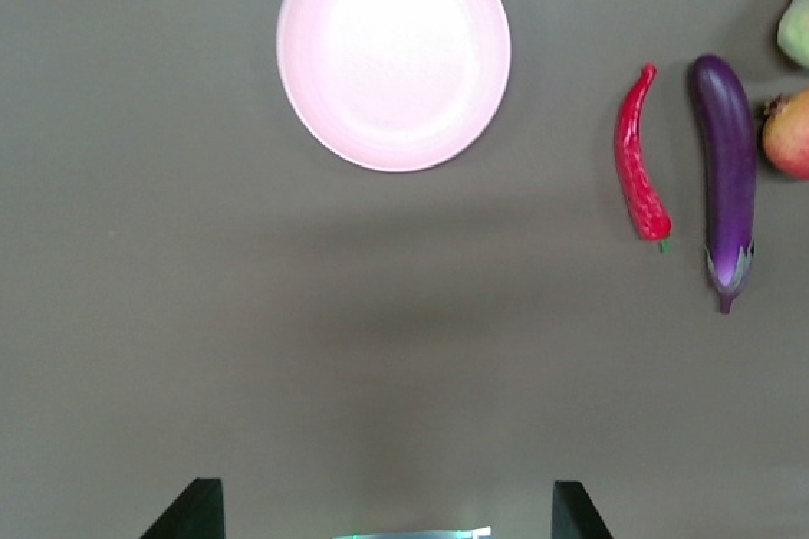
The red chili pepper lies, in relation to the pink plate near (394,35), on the right side of it in the image.
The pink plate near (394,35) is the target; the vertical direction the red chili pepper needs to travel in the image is up.
